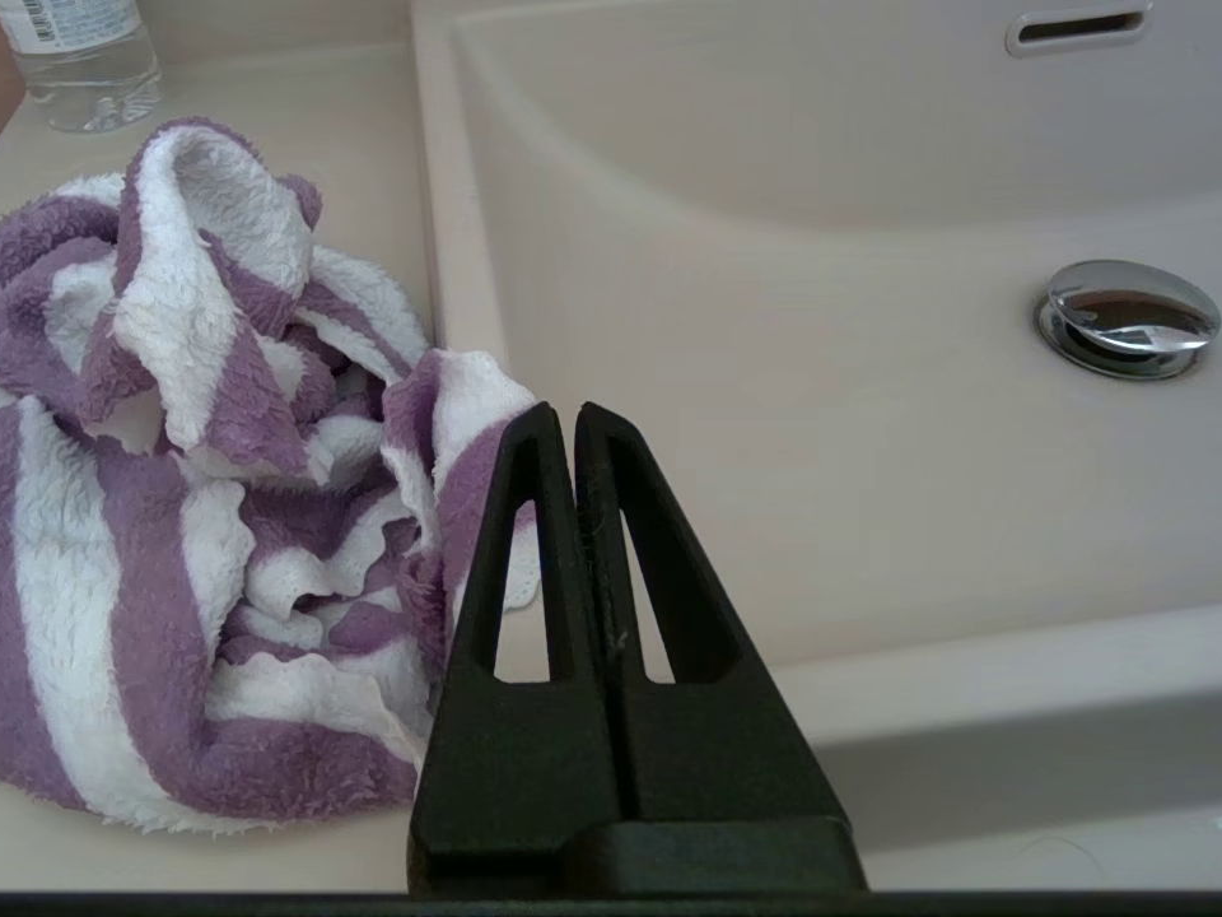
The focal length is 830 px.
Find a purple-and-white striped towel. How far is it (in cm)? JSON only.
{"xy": [162, 535], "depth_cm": 19.0}
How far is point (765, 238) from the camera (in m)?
0.406
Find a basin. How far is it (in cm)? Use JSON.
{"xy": [824, 420], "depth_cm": 32.5}
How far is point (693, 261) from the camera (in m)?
0.394
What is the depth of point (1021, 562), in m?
0.276
